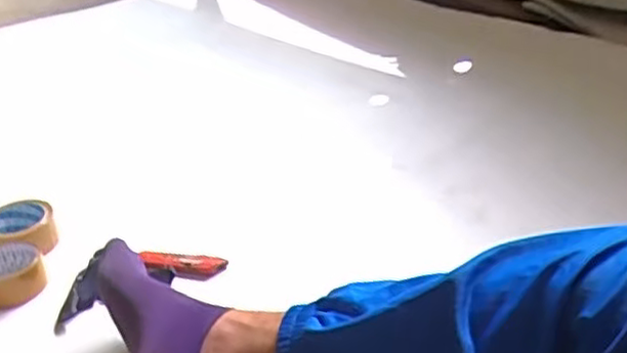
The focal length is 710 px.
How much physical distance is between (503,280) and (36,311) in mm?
561

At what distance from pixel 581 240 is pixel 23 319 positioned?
0.633m

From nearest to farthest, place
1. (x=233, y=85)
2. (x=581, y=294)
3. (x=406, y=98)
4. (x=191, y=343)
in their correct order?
(x=581, y=294) < (x=191, y=343) < (x=406, y=98) < (x=233, y=85)

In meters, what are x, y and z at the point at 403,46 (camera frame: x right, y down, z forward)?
(0.182, -0.264, 1.429)

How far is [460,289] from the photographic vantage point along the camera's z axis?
594mm

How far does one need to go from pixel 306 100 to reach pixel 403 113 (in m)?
0.232

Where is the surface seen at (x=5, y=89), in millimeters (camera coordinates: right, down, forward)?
(-639, -181, 1471)

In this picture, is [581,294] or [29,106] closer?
[581,294]

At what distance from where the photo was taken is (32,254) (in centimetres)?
90.8

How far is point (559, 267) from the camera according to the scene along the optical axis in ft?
1.860

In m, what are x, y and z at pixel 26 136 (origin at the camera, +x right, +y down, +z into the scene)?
(-0.621, -0.087, 1.533)

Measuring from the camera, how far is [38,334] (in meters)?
0.823

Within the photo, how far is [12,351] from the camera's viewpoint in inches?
31.82

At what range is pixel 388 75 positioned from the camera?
1301mm

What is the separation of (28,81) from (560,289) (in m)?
1.216

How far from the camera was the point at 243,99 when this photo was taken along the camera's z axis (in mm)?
1466

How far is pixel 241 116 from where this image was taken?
151.0 cm

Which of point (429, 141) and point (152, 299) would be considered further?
point (429, 141)

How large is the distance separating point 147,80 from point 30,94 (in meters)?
0.262

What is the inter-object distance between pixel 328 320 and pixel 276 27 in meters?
1.079

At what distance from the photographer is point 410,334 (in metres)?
0.619

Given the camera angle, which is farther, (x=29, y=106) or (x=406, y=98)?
(x=29, y=106)

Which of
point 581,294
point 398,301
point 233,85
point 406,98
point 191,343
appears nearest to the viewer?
point 581,294
